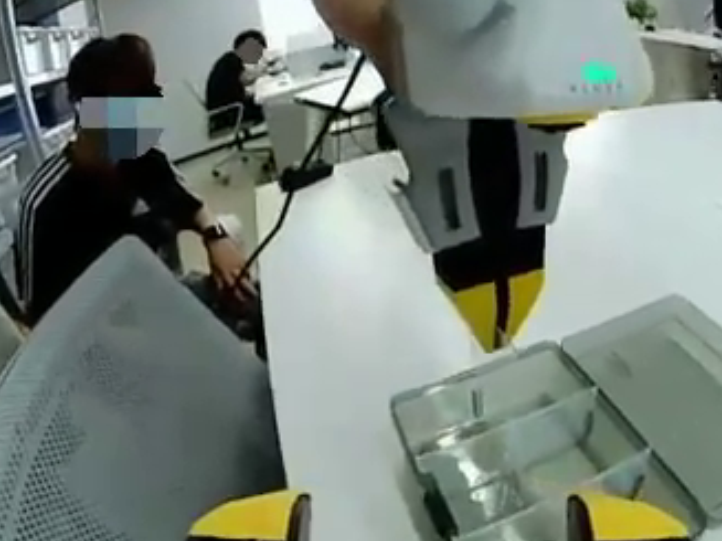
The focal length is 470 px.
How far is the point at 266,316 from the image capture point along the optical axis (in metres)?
0.467

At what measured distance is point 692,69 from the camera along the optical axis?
9.740 feet

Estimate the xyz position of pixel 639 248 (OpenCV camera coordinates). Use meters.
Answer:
(0.294, -0.026, 0.433)

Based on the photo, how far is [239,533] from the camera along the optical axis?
0.277ft

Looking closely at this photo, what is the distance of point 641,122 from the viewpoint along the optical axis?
820 mm

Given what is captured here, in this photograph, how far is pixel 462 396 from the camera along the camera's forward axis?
28.4 centimetres

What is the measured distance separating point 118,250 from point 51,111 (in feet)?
8.883

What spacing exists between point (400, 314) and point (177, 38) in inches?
166.43

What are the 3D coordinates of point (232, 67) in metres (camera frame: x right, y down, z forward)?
(-1.072, -1.636, 3.434)

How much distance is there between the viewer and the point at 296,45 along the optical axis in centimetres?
261.2

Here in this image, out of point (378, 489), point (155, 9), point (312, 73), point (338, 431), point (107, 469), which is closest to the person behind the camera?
point (107, 469)

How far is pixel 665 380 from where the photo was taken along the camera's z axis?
0.866ft

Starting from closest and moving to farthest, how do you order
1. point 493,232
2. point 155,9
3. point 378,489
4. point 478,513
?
point 493,232 → point 478,513 → point 378,489 → point 155,9

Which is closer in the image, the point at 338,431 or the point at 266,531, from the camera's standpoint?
the point at 266,531

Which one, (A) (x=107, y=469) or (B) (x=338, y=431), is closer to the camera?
(A) (x=107, y=469)

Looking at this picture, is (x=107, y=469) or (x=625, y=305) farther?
(x=625, y=305)

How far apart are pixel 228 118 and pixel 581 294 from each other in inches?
152.47

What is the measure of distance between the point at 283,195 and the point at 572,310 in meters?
0.526

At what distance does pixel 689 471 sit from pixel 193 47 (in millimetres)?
4440

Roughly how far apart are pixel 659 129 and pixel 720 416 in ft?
2.474

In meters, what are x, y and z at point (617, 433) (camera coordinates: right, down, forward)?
(0.145, 0.094, 0.227)

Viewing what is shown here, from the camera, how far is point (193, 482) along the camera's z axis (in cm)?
26.7

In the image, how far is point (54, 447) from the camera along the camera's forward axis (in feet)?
0.642
